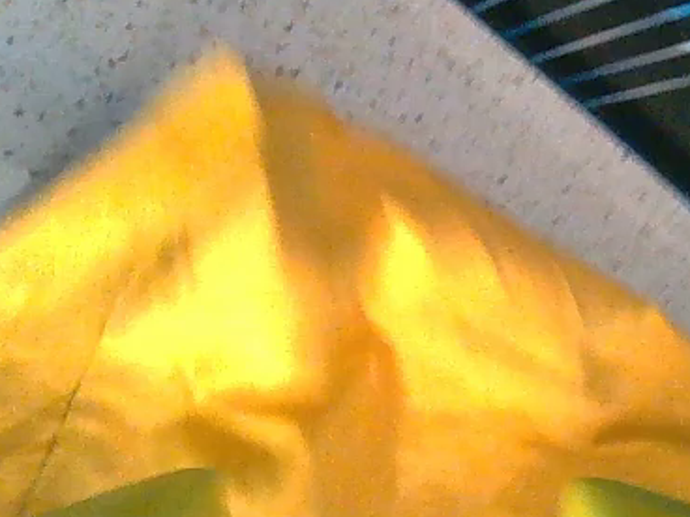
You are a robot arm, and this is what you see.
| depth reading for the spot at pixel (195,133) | 20.5 centimetres |
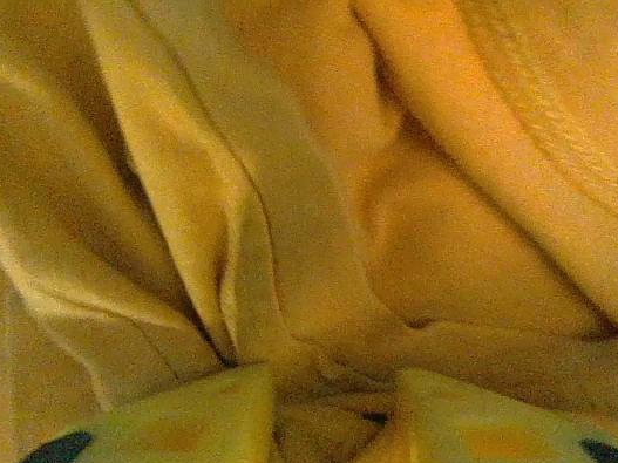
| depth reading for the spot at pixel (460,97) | 9.2 centimetres |
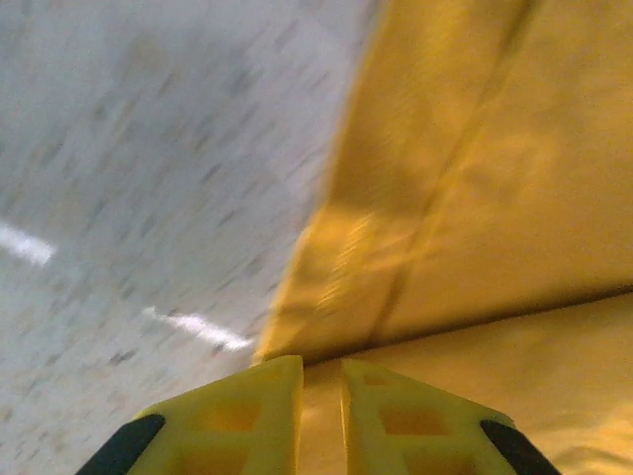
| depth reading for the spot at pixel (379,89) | 9.9 centimetres |
